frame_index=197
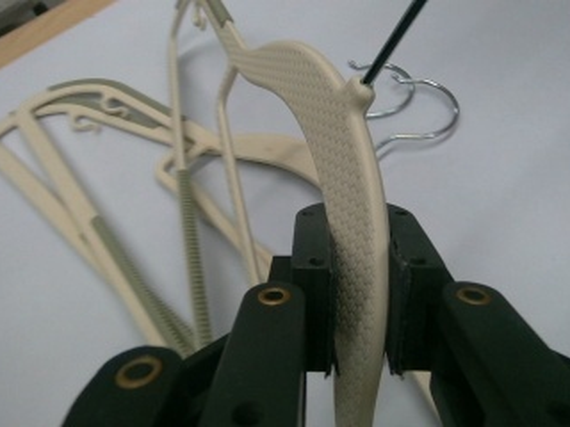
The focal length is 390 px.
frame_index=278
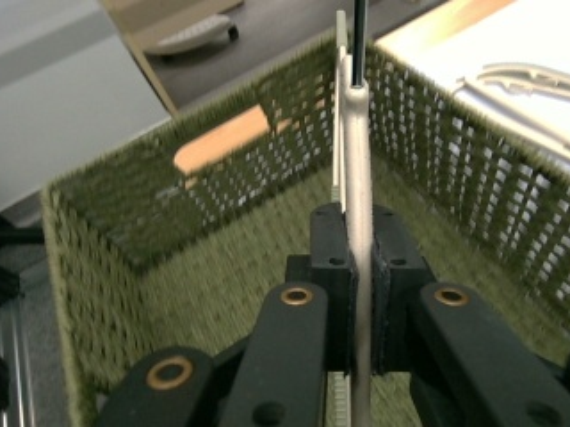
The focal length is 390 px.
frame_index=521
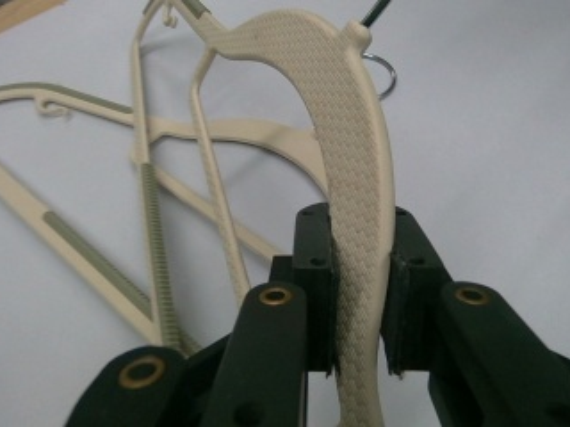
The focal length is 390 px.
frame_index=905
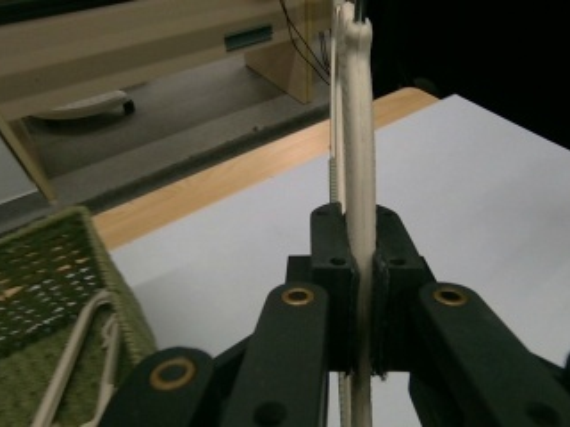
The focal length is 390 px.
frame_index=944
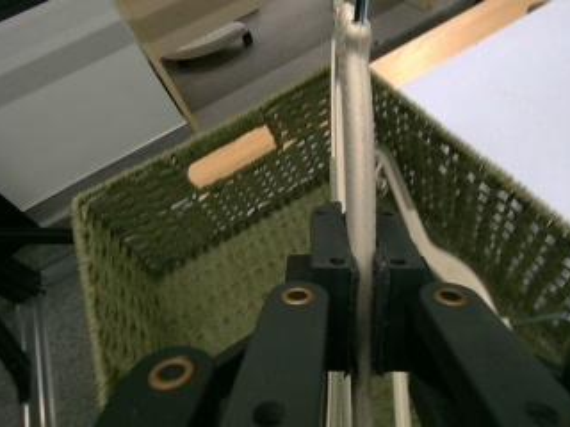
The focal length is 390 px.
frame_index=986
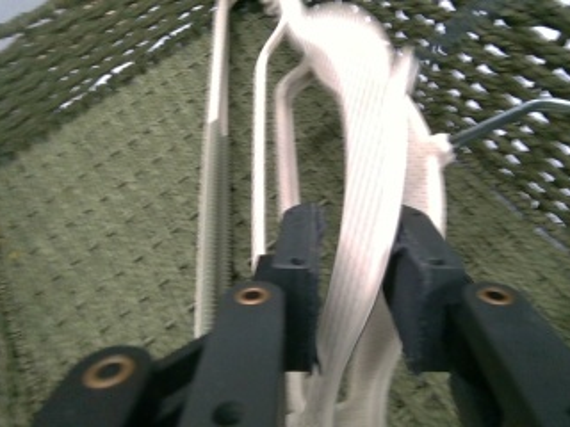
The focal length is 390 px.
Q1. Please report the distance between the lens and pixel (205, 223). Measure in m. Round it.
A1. Roughly 0.21 meters.

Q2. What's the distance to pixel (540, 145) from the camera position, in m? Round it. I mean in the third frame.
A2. Roughly 0.20 meters.

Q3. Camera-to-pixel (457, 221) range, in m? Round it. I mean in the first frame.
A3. Roughly 0.18 meters.

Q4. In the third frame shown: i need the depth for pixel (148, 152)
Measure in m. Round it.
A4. Roughly 0.23 meters.

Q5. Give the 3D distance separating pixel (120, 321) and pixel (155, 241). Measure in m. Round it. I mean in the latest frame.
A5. Roughly 0.05 meters.

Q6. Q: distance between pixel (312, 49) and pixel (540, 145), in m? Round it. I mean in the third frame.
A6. Roughly 0.17 meters.

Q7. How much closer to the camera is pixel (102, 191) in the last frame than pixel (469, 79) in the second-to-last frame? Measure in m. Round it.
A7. 0.19 meters.

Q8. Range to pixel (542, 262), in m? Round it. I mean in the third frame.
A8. Roughly 0.16 meters.

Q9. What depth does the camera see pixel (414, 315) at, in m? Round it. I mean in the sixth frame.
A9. Roughly 0.08 meters.

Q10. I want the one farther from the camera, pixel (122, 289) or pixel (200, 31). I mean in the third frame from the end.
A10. Pixel (200, 31).

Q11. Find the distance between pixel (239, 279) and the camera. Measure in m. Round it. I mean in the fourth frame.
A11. Roughly 0.42 meters.

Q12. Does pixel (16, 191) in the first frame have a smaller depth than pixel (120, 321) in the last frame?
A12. No.

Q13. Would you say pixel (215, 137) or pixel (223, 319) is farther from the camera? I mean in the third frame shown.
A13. Pixel (215, 137).

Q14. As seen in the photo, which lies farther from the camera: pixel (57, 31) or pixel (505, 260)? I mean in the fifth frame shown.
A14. Pixel (57, 31).

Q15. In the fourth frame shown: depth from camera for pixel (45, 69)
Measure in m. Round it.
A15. Roughly 1.23 meters.

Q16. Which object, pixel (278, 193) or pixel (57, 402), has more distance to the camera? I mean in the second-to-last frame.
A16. Pixel (57, 402).

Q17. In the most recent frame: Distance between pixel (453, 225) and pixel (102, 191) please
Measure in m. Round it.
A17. Roughly 0.21 meters.

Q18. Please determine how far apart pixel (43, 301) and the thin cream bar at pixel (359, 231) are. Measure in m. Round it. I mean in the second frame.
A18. Roughly 1.36 meters.

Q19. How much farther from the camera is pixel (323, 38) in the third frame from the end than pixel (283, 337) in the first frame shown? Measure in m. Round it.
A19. 1.67 meters.

